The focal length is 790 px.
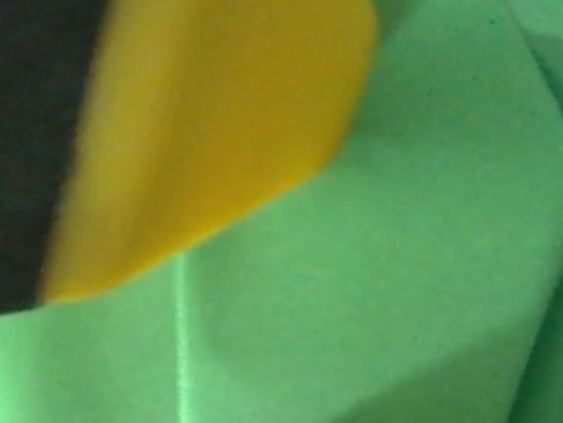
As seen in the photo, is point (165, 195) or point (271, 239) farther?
point (271, 239)

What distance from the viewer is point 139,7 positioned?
1.85 inches

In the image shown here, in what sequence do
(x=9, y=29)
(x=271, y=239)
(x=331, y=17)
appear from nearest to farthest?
(x=9, y=29), (x=331, y=17), (x=271, y=239)

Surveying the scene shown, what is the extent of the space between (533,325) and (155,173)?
44mm

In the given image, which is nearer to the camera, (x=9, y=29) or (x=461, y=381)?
(x=9, y=29)

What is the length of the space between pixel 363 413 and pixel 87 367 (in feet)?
0.126

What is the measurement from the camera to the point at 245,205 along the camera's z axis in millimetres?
67

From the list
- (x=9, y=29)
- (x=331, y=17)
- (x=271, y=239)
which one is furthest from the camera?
(x=271, y=239)

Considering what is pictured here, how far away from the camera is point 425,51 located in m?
0.083

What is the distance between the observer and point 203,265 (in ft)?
0.305

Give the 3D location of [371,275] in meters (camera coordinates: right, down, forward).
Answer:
(0.009, 0.007, 0.084)

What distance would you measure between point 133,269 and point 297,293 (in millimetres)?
37

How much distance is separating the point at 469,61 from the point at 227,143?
33mm

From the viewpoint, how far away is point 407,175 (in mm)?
83

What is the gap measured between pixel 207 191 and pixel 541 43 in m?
0.040

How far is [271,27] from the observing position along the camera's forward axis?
0.193 ft

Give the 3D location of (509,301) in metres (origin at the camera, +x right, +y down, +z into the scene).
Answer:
(0.021, 0.009, 0.079)

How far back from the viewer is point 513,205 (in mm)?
79

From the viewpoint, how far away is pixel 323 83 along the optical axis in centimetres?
7.2

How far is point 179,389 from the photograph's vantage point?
3.84 inches

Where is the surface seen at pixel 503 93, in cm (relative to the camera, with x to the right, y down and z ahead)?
(2.1, -1.1, 8.0)

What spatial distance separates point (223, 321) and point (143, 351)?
0.014m

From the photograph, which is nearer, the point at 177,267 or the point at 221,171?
the point at 221,171
